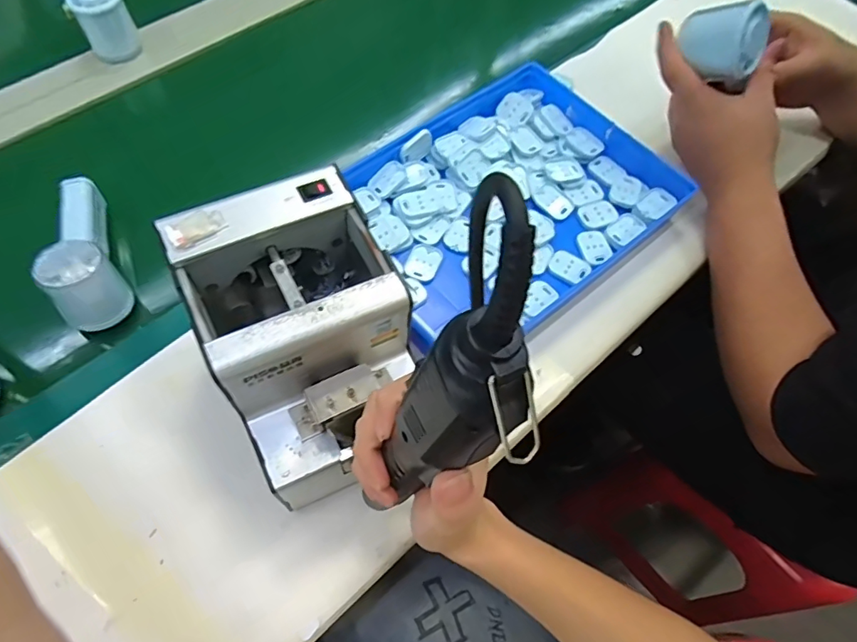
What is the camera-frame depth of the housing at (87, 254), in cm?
45.4
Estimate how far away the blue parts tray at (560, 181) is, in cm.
50.2
